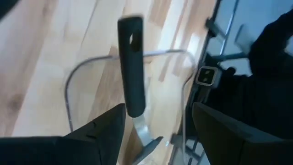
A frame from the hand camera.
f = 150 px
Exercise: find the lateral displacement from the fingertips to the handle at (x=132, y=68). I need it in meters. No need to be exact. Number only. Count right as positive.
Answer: -0.02
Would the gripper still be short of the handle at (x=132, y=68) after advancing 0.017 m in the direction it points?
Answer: Yes.
